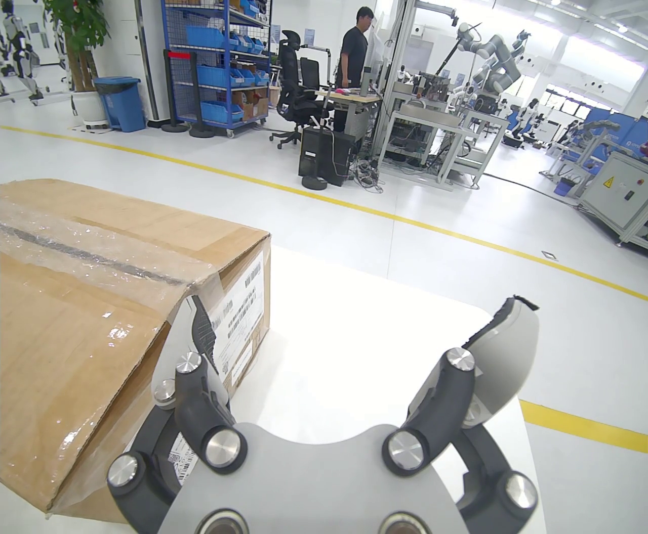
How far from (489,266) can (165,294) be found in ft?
6.585

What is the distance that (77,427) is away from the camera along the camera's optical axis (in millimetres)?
112

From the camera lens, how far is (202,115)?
2817 millimetres

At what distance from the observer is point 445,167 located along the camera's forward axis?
274.0 cm

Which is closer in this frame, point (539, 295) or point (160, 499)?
point (160, 499)

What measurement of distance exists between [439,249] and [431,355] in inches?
61.85

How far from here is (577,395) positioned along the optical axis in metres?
1.017

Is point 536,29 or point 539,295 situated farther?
point 536,29

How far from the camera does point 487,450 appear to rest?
7.3 centimetres

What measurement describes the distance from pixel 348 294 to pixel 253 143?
117.03 inches

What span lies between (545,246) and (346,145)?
6.356 feet

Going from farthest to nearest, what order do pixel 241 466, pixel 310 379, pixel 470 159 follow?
pixel 470 159 → pixel 310 379 → pixel 241 466

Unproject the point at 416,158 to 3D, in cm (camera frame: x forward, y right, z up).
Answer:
(308.3, 130.5, 143.9)

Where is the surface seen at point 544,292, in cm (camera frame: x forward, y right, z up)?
(153.8, 151.3, -14.4)

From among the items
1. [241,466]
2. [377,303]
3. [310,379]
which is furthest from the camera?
[377,303]

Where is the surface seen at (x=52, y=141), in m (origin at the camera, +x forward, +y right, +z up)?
(2.266, -2.668, 1.325)

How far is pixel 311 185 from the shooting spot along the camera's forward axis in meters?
2.169

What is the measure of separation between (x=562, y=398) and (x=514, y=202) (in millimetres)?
2436

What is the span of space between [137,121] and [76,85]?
2.170 feet

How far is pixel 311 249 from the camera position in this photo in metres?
1.545

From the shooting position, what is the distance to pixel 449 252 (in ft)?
5.669

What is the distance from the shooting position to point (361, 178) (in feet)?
8.062

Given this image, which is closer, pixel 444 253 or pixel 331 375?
pixel 331 375
